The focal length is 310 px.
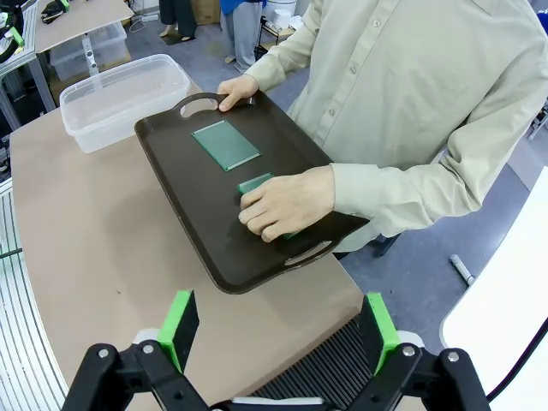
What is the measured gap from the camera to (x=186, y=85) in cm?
67.5

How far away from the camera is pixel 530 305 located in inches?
25.23

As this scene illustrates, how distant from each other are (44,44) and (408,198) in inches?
70.14

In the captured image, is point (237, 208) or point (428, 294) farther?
point (428, 294)

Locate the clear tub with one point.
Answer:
(123, 94)

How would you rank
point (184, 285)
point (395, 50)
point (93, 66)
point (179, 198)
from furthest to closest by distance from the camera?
point (93, 66), point (184, 285), point (179, 198), point (395, 50)

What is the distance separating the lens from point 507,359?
0.557 metres

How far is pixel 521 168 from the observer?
237.8 centimetres

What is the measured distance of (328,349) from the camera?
1.670 feet

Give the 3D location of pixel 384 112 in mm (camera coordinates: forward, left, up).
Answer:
(473, -186, 170)

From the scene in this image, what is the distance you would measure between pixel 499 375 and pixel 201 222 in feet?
2.562

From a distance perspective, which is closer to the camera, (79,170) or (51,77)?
(79,170)

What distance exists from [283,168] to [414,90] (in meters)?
0.270

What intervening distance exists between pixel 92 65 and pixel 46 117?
0.907 metres

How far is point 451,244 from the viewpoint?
5.870 ft

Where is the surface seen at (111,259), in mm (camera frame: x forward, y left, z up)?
(547, 322, -90)

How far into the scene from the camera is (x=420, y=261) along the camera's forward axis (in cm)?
168.6

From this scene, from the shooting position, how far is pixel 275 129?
24.08 inches
